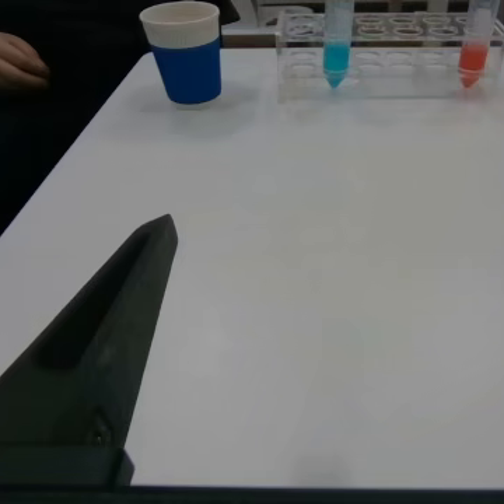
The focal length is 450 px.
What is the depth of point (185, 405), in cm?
24.6
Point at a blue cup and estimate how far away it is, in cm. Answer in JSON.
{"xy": [179, 23], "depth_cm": 46.5}
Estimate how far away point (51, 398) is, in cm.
7.4
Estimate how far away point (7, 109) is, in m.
0.727
